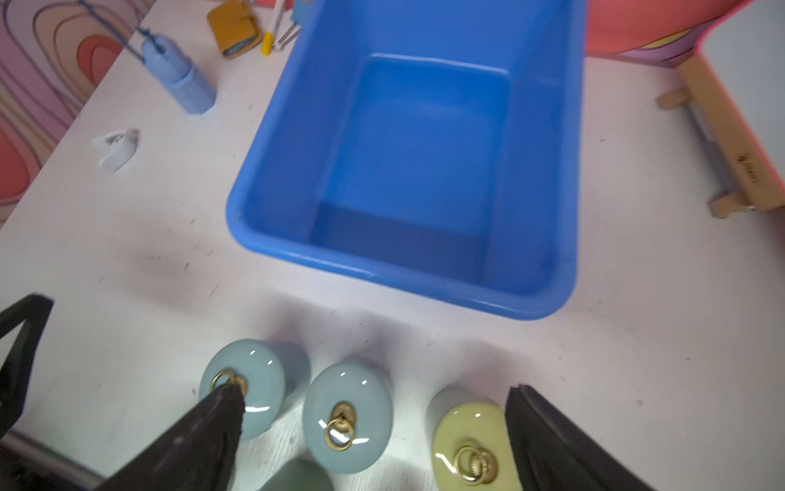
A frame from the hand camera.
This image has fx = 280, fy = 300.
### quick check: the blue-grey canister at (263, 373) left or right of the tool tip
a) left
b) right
a) left

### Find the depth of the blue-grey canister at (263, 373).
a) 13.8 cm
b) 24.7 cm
b) 24.7 cm

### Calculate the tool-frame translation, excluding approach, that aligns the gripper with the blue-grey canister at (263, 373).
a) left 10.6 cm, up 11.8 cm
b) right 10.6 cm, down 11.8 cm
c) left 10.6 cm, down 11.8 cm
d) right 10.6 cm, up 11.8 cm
c) left 10.6 cm, down 11.8 cm

